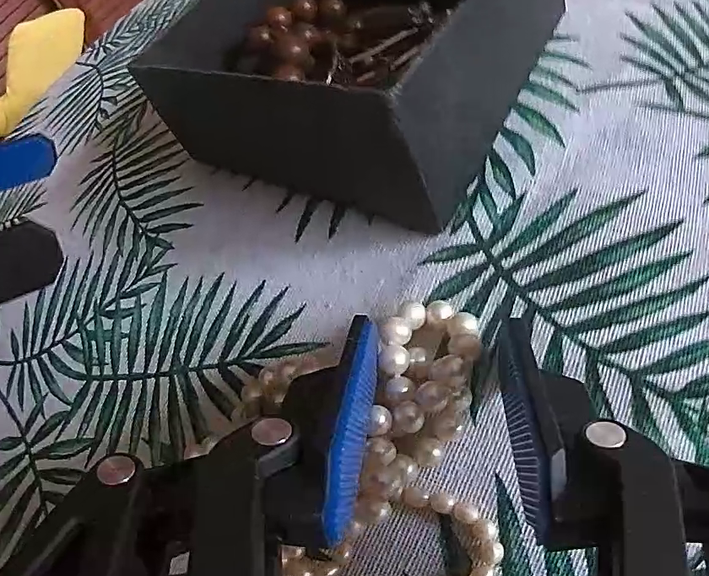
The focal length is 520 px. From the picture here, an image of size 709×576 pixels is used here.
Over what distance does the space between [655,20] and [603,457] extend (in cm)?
18.9

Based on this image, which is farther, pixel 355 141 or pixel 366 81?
pixel 366 81

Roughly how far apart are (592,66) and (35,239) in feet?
0.636

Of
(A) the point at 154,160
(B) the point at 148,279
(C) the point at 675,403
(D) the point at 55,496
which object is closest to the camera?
(C) the point at 675,403

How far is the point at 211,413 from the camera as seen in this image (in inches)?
5.96

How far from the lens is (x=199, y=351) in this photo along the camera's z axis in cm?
16.5

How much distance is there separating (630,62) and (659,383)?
4.95 inches

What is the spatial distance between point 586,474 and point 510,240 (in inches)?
3.34

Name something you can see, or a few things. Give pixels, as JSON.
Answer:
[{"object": "pearl necklace", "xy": [416, 397]}]

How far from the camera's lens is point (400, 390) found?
12.9 cm

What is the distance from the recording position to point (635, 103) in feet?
0.499

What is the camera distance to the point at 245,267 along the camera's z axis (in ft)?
0.578

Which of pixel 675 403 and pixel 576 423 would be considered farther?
pixel 675 403

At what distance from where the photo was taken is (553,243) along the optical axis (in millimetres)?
139

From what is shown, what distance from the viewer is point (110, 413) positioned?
0.166 meters

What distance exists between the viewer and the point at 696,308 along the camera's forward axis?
113 millimetres

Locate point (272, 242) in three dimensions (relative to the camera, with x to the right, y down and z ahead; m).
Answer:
(-0.028, -0.015, 0.178)

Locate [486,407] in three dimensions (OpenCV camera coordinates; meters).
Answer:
(0.032, 0.030, 0.124)
